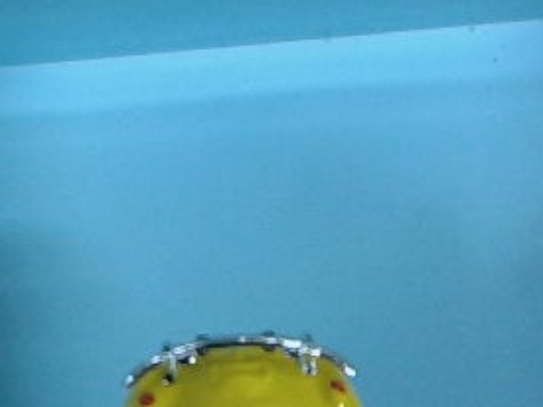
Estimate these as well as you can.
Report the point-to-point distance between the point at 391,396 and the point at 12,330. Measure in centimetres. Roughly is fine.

12

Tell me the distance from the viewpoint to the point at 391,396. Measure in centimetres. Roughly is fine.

30

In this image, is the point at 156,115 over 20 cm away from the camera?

Yes

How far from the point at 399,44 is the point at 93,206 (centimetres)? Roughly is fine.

11

